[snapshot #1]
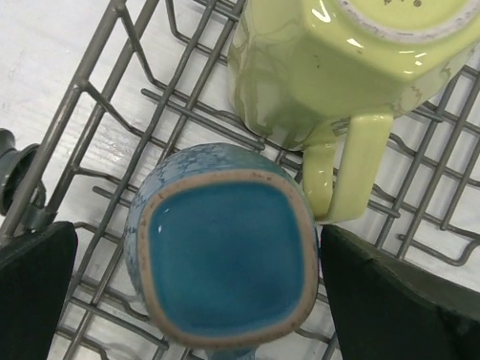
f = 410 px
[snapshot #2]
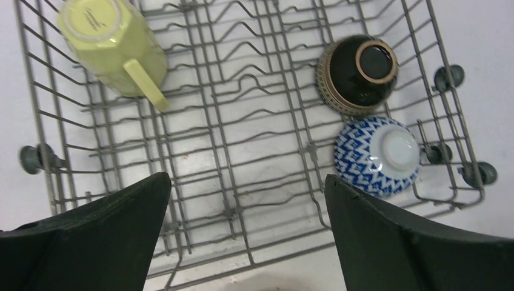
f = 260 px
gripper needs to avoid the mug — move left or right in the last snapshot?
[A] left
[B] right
[B]
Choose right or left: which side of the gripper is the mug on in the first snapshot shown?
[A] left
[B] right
[B]
